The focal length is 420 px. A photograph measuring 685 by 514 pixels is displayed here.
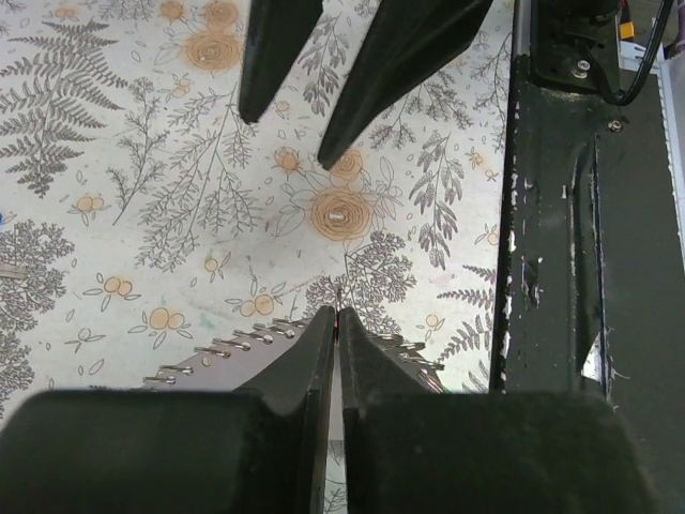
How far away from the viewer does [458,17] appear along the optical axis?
0.480ft

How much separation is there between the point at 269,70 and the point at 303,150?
0.15 m

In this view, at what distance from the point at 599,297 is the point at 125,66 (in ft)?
1.22

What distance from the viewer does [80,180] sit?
269mm

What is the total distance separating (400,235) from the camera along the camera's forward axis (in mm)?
273

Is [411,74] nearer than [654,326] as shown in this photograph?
Yes

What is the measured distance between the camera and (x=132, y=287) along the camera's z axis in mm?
246

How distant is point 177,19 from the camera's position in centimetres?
32.9

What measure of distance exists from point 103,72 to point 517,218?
1.039ft

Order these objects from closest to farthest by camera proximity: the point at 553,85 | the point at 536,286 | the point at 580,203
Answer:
1. the point at 536,286
2. the point at 580,203
3. the point at 553,85

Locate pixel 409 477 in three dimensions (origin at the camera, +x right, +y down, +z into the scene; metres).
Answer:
(0.005, 0.016, 0.030)

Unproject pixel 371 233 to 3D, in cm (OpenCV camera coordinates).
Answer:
(1.7, -1.8, 27.1)

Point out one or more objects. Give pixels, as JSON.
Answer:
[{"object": "stitched strap", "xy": [231, 347]}, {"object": "keyring", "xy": [339, 291]}]

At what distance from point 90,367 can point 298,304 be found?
119 mm

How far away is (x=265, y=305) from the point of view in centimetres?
24.8

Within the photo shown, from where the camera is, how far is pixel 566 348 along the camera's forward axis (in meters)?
0.25

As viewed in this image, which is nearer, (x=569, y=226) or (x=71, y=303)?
(x=71, y=303)

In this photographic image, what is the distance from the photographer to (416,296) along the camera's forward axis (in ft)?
0.85
